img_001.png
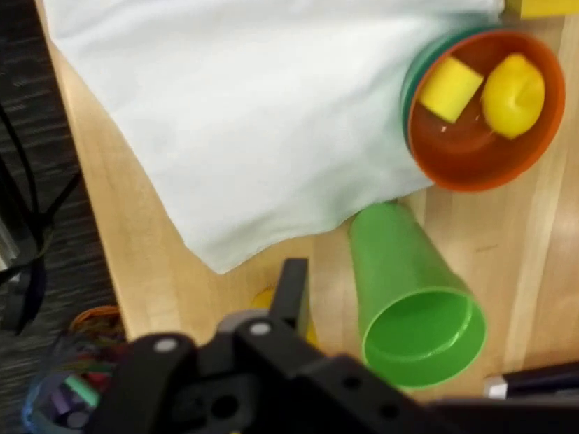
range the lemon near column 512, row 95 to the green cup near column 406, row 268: 15.0 centimeters
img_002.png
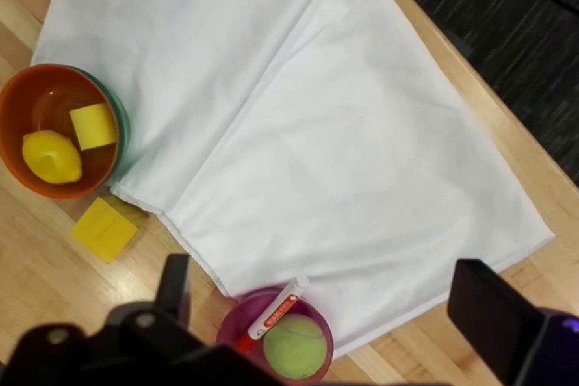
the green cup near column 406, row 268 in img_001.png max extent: 15.3 centimeters
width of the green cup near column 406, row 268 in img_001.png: 8.1 centimeters
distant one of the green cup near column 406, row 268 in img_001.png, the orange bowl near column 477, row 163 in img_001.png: the orange bowl
